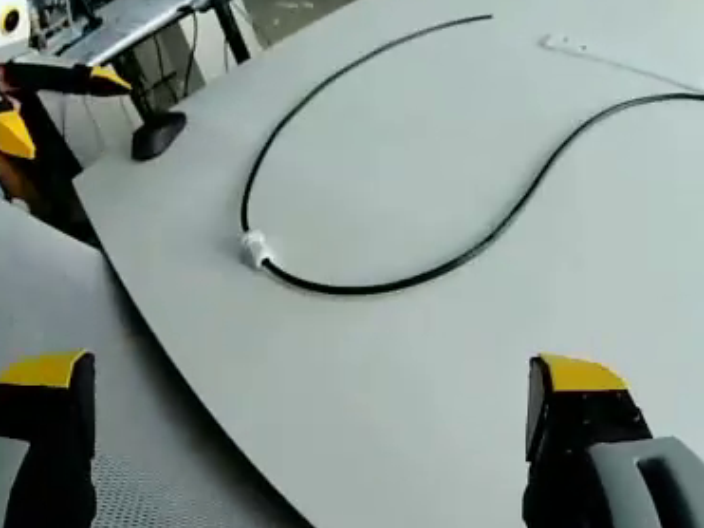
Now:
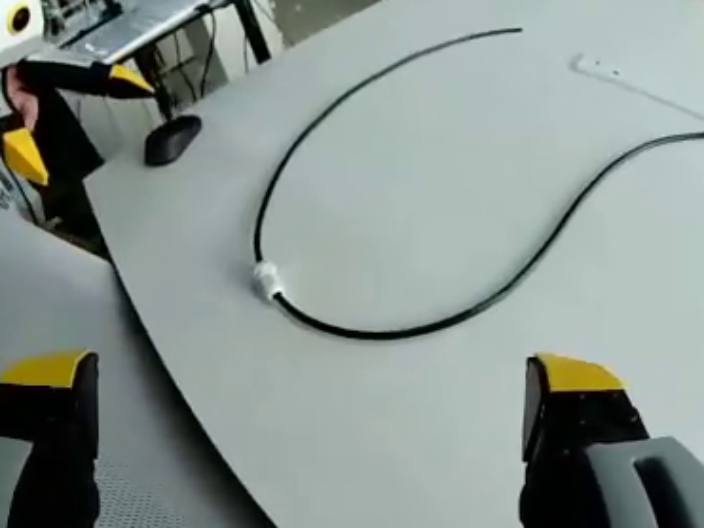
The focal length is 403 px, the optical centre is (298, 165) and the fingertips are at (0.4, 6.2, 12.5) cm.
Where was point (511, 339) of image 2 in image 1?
[495, 286]
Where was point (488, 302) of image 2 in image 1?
[472, 253]
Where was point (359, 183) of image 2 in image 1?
[340, 157]
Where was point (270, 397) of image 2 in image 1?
[260, 358]
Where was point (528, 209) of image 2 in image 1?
[504, 169]
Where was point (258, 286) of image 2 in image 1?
[247, 255]
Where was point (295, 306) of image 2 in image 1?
[282, 270]
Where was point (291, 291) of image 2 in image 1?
[278, 256]
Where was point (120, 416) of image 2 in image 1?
[117, 409]
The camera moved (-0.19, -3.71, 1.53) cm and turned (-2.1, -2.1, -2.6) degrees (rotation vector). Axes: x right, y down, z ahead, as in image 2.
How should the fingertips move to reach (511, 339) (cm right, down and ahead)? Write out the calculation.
Match in image 1: (495, 286)
Lens distortion: too large to triangulate
Depth by eye ≈ 22.3 cm
Right of the camera ≈ 14.1 cm
Down from the camera ≈ 11.5 cm
From the fingertips = (right, down, depth) - fingertips = (14.1, 11.5, 22.3) - (0.4, 6.2, 12.5) = (13.7, 5.3, 9.8) cm
Would closing now pinch that exact spot? no
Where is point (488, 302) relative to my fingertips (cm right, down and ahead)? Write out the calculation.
Match in image 1: (472, 253)
Lens distortion: too large to triangulate
Depth by eye ≈ 24.8 cm
Right of the camera ≈ 13.3 cm
Down from the camera ≈ 9.6 cm
From the fingertips = (right, down, depth) - fingertips = (13.3, 9.6, 24.8) - (0.4, 6.2, 12.5) = (12.9, 3.4, 12.3) cm
Would closing now pinch that exact spot? no
